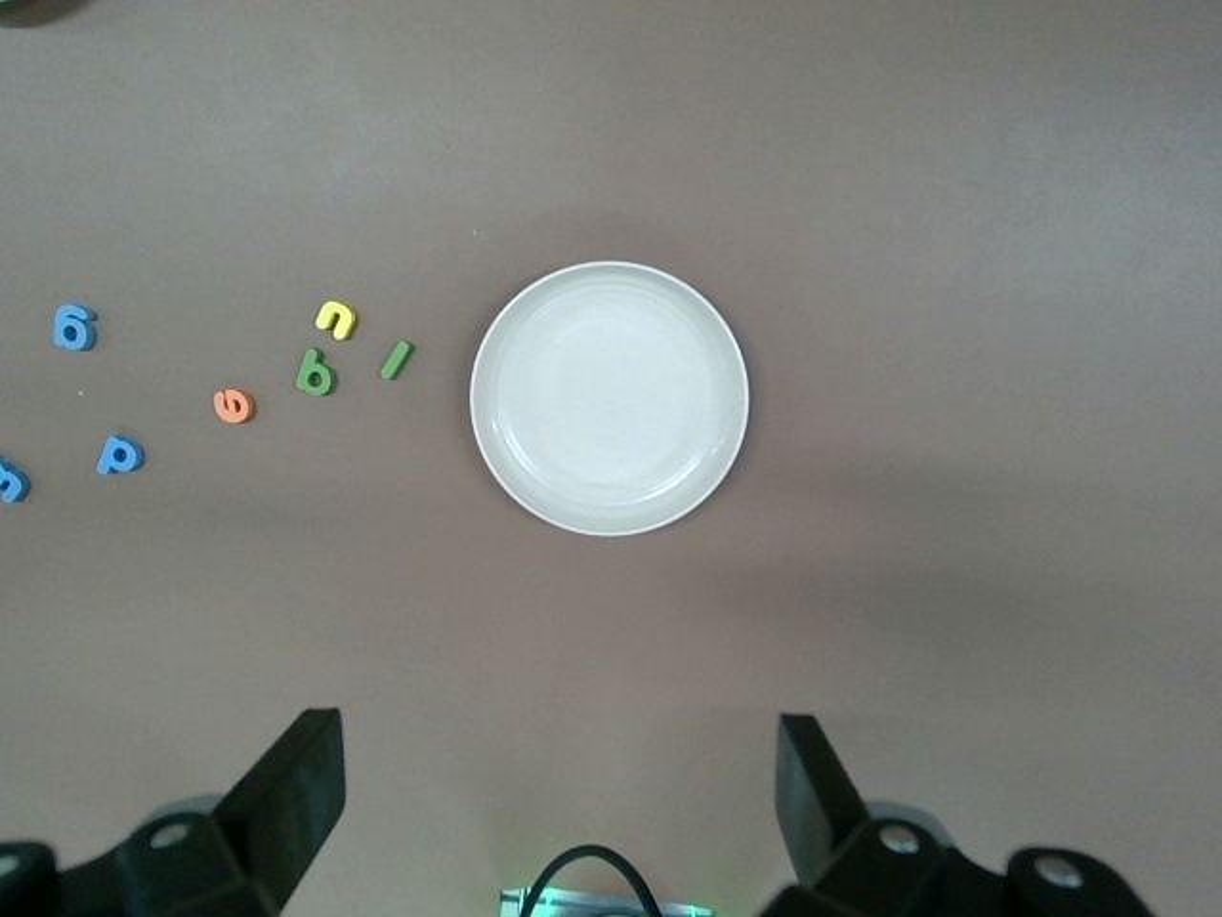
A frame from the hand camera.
The plate at pixel (608, 381) is roughly 20 cm across.
In camera coordinates, the plate at pixel (608, 381) has a depth of 55 cm.
